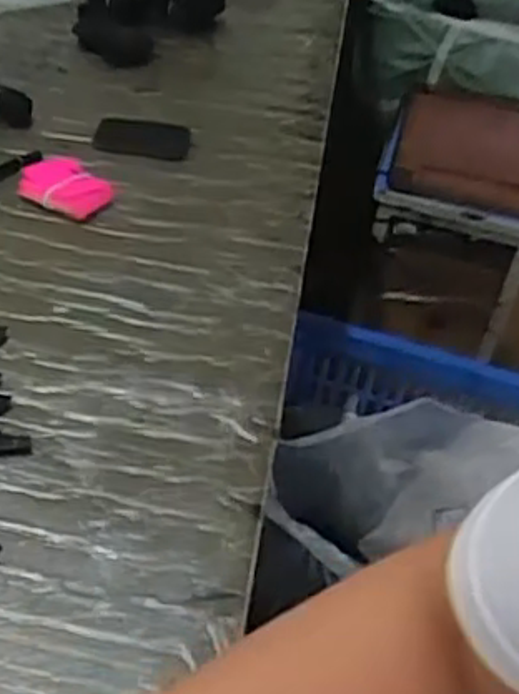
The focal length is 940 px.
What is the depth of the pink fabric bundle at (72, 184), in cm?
81.2
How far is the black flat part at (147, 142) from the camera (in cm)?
90.4
